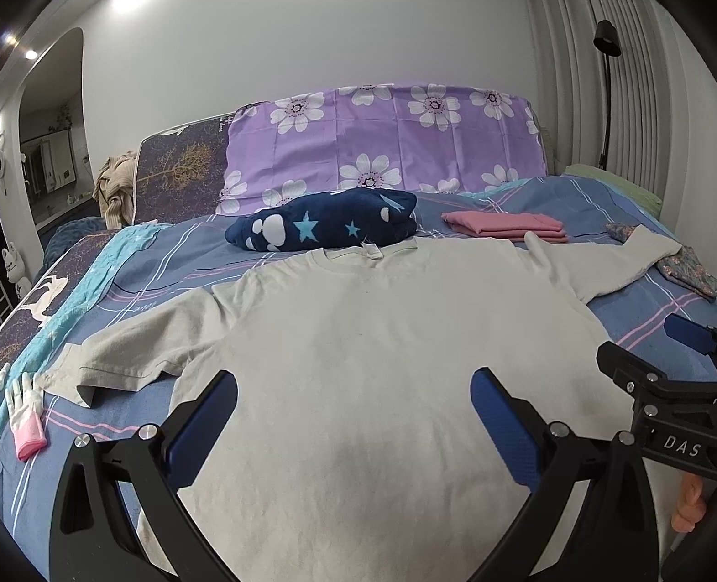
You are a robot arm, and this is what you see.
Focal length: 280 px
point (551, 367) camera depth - 0.204 metres
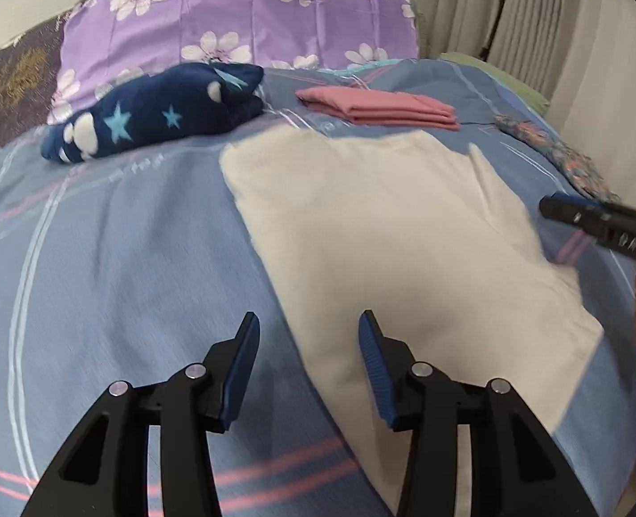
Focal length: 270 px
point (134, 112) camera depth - 0.247 metres
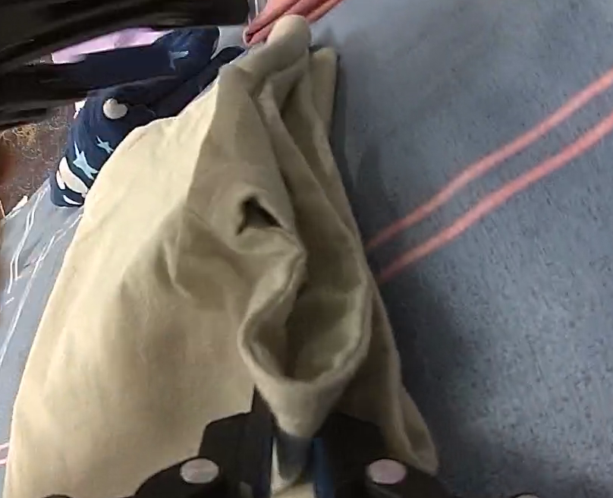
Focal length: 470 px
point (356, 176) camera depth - 0.176 metres
